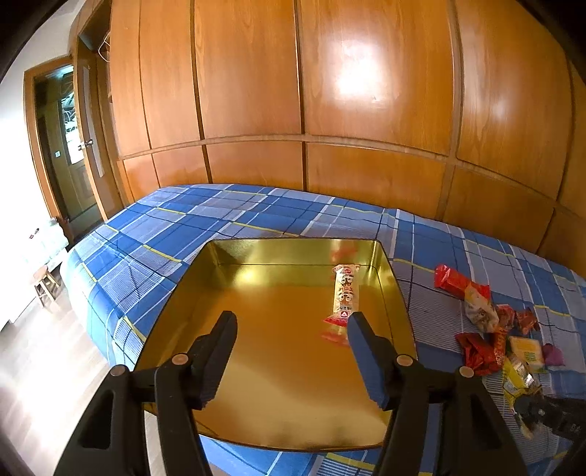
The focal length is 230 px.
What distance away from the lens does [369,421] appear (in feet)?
0.558

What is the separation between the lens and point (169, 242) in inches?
18.09

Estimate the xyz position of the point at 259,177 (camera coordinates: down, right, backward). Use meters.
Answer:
(-0.247, -0.102, -0.686)

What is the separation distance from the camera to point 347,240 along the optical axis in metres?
0.332

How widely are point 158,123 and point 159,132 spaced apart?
45 millimetres

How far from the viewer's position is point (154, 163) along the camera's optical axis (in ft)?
2.836

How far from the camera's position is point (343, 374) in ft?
0.718

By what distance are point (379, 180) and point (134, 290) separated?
60.6 centimetres

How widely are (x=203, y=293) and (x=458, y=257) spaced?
0.478 meters

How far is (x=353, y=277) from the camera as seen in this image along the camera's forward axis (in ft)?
0.979

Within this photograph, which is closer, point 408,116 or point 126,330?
point 126,330

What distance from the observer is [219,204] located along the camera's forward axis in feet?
1.952

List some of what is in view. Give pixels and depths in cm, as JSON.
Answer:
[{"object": "gold tin", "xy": [286, 366], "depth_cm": 23.3}]

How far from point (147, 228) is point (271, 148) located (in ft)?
1.393

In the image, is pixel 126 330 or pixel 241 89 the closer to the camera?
pixel 126 330

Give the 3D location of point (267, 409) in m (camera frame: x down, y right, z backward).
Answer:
(0.160, -0.024, -0.192)

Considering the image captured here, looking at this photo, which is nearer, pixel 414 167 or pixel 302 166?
pixel 414 167

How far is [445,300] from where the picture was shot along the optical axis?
0.932 ft
